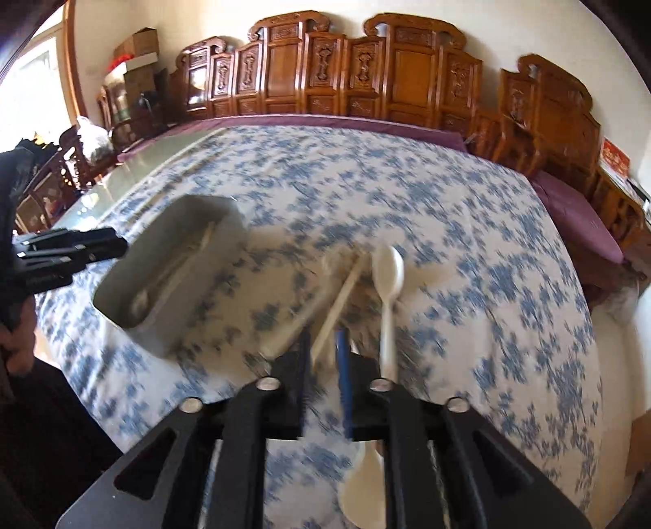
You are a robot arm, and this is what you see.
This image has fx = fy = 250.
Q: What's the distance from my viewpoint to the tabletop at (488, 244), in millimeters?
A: 314 millimeters.
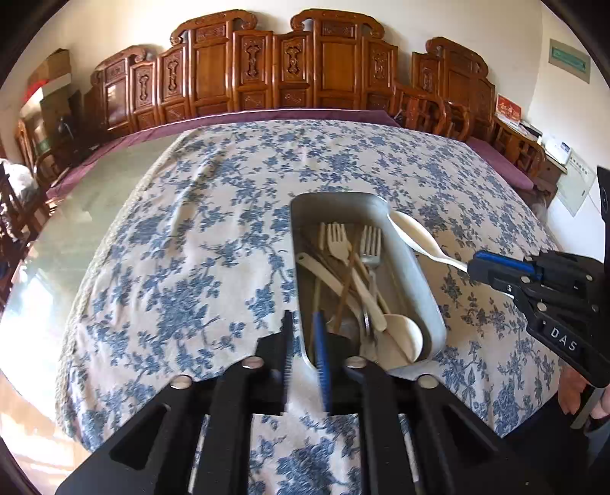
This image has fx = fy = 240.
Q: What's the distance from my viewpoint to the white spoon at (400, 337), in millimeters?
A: 191 millimeters.
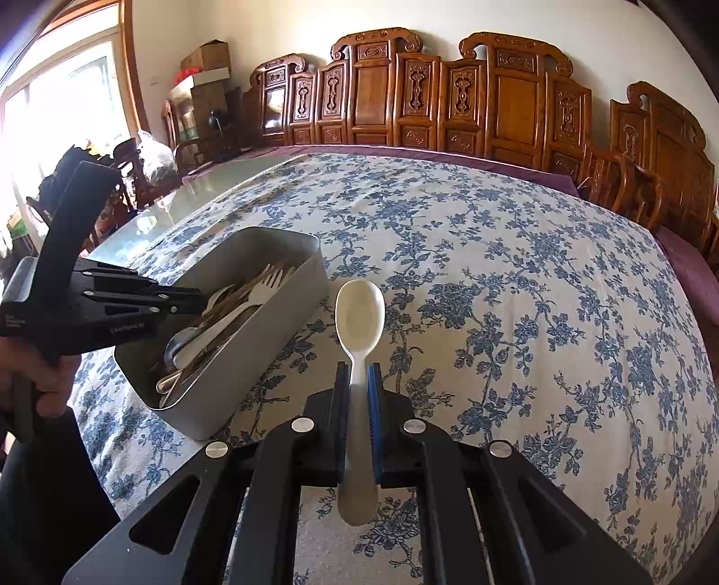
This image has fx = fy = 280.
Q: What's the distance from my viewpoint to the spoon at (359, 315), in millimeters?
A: 153 millimeters.
